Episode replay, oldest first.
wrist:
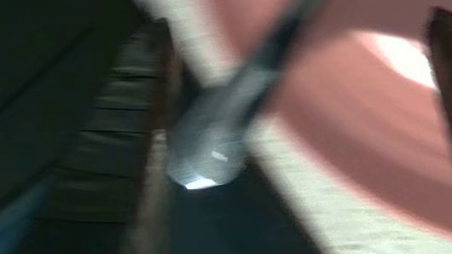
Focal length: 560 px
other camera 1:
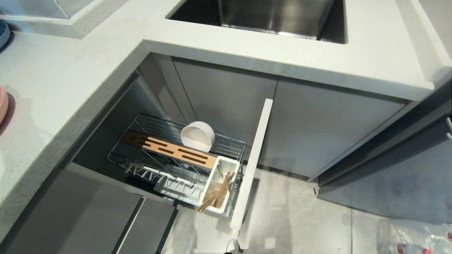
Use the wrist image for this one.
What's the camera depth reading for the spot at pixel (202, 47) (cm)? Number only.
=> 19.0
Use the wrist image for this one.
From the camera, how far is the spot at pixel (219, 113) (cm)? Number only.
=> 15.8
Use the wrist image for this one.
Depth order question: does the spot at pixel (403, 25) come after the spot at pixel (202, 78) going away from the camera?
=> nope
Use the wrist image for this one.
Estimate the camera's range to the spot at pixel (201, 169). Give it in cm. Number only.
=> 16.2
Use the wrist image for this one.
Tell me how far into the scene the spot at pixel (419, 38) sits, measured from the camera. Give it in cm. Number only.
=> 15.5
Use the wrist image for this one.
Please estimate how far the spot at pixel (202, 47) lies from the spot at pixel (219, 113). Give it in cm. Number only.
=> 4.1
